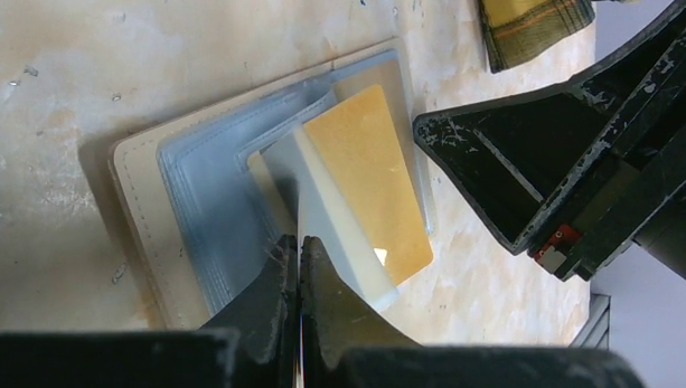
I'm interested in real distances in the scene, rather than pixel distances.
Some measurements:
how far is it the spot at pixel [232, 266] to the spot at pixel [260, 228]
It comes to 1.7 cm.
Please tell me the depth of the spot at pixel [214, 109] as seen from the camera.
Roughly 14.7 cm from the viewpoint.
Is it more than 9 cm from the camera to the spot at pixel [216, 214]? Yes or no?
Yes.
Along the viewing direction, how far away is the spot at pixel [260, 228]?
The camera is 16.9 cm from the spot at pixel [260, 228].
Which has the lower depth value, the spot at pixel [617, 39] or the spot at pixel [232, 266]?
the spot at pixel [232, 266]
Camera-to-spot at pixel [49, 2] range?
11.2 cm from the camera.
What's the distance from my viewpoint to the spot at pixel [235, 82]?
15.9 cm from the camera.
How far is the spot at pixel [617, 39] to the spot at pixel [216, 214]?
~54.8 cm
